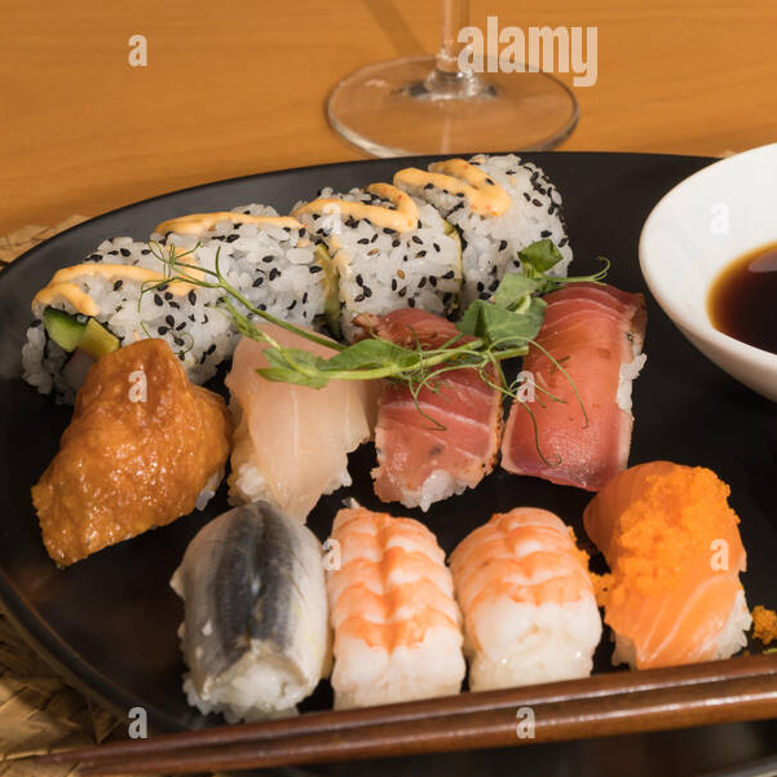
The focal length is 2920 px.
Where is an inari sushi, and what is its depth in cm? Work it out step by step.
Position in the image: (132, 453)
Endpoints: (54, 560), (185, 375)
Apparent size = √((185 − 54)² + (560 − 375)²) = 227 px
Real size ≈ 5.1 cm
Depth = focal length × real size / apparent size = 2920 × 5.1 / 227 = 65.6 cm
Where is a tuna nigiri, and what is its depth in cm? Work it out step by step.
Position in the image: (577, 388)
Endpoints: (553, 480), (604, 286)
Apparent size = √((604 − 553)² + (480 − 286)²) = 201 px
Real size ≈ 4.8 cm
Depth = focal length × real size / apparent size = 2920 × 4.8 / 201 = 69.7 cm
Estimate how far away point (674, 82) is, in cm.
89.9
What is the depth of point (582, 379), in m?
0.697
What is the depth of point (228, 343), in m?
0.708
